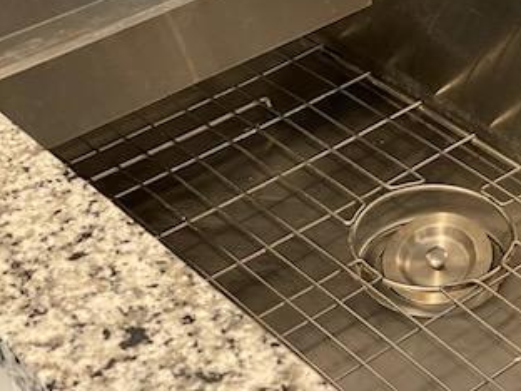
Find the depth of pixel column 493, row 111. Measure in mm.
~1788 millimeters.
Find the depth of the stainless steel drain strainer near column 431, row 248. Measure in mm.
~1730 millimeters.
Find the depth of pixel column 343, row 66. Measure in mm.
~1888 millimeters.
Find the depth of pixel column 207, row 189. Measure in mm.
~1748 millimeters.
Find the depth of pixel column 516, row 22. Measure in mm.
~1737 millimeters.
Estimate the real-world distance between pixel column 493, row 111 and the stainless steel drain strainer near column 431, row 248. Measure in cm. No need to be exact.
~13 centimeters.
